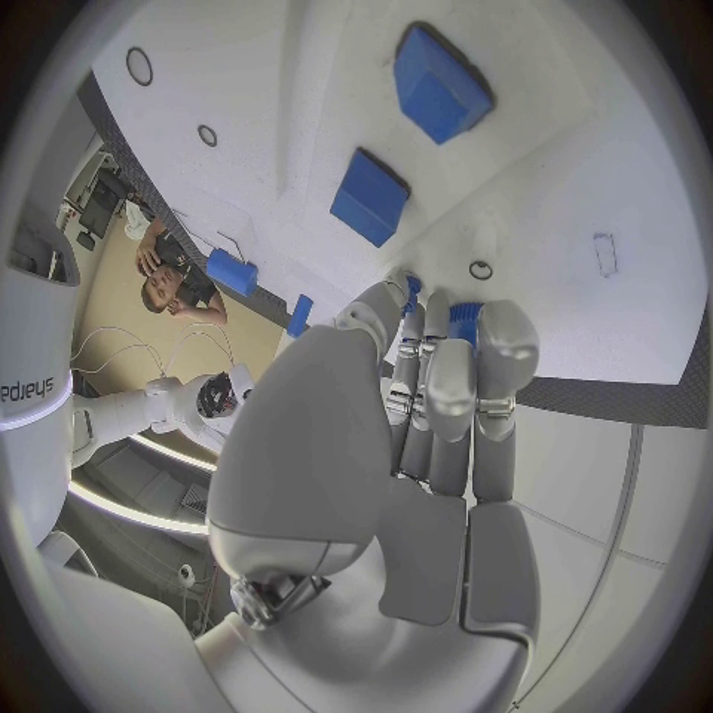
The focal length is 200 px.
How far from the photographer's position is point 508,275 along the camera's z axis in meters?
0.080

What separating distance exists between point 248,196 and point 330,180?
69mm

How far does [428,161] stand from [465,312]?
0.085 metres

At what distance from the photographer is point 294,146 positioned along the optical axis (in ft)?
0.212

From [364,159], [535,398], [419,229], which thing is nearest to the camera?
[364,159]

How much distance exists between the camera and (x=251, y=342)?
1808 mm

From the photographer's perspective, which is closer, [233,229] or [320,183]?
[320,183]

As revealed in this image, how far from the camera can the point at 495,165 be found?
40mm

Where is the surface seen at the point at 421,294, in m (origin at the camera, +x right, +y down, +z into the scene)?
(0.042, -0.036, 0.133)

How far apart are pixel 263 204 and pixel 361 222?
8.8 centimetres

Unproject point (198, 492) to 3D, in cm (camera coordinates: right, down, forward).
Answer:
(-236.3, 156.6, 216.2)

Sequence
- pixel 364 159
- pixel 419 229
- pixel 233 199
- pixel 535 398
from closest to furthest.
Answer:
pixel 364 159 < pixel 419 229 < pixel 233 199 < pixel 535 398

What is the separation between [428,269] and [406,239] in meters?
0.027

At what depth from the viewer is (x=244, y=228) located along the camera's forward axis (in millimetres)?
125

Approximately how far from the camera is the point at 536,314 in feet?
0.290

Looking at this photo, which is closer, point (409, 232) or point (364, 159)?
point (364, 159)

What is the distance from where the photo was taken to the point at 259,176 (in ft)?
0.259

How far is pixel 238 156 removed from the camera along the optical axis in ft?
0.231

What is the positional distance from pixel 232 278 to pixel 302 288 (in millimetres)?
100

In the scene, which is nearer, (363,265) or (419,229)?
(419,229)

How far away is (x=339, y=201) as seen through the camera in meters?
0.057

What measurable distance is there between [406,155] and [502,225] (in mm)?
43

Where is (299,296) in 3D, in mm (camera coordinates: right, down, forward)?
(-65, -54, 208)
